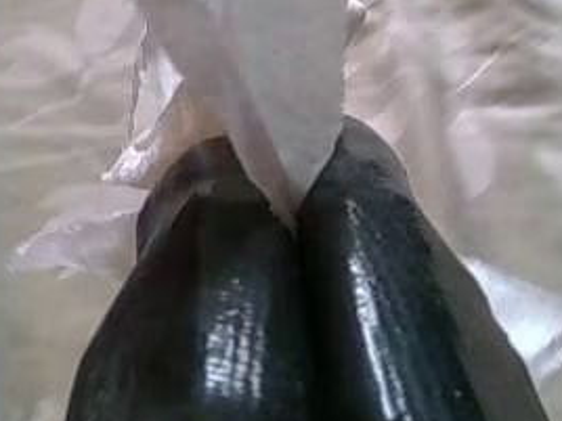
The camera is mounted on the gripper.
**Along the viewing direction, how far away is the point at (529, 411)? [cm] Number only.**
7.5

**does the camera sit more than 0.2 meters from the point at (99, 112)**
yep

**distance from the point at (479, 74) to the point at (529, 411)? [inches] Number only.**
10.4

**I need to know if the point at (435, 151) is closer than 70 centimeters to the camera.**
yep

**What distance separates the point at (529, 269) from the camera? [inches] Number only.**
10.8

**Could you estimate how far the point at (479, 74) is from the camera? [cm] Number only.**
32.4

